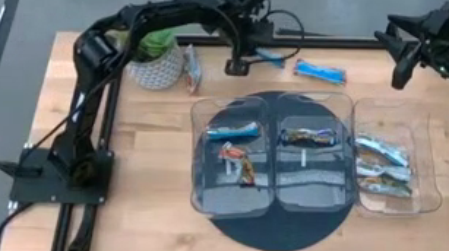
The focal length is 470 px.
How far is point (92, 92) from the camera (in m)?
0.82
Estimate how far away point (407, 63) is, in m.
0.77
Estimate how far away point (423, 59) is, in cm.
79.8
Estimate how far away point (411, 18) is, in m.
0.83
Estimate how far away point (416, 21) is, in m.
0.82
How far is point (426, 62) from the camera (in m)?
0.80
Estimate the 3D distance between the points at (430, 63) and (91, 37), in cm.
57.4
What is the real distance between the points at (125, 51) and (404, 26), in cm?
49.4
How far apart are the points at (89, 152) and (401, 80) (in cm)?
61.4
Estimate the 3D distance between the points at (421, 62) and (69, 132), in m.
0.67
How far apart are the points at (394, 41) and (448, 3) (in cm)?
11.6
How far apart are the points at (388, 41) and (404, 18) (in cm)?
6.0
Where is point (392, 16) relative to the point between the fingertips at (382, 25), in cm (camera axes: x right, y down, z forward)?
1.8, -1.6, -0.2
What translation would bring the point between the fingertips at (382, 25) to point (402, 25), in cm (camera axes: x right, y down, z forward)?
3.8, 0.0, 0.1
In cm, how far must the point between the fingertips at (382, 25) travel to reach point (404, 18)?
4.0
